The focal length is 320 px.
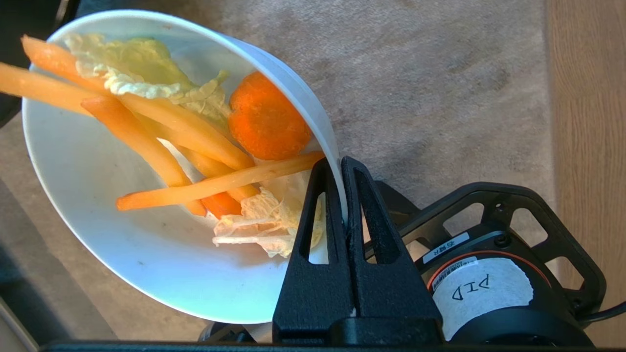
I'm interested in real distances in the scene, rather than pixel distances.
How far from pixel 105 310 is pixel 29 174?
0.53 m

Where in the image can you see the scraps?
(195, 142)

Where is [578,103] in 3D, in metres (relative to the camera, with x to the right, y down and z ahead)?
(0.567, -0.161, 0.671)

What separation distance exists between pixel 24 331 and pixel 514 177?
153.9 cm

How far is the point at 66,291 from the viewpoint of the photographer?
110.5 centimetres

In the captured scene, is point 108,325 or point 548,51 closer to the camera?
point 548,51

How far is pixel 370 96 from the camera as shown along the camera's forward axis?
0.71 metres

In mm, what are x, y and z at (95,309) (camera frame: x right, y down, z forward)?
(-794, 472, 1122)

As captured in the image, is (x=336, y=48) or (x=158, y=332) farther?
(x=158, y=332)

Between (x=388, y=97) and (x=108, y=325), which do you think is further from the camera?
(x=108, y=325)

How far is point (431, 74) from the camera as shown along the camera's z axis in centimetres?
68.2

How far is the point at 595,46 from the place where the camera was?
2.051 feet

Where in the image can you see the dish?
[103, 205]

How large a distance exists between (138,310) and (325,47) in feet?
3.50

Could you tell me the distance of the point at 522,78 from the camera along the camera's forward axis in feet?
2.18

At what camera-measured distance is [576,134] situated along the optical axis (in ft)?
2.29

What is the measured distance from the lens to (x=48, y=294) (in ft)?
3.69

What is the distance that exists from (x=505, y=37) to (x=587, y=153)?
1.097 feet

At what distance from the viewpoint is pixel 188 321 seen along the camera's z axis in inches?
42.13
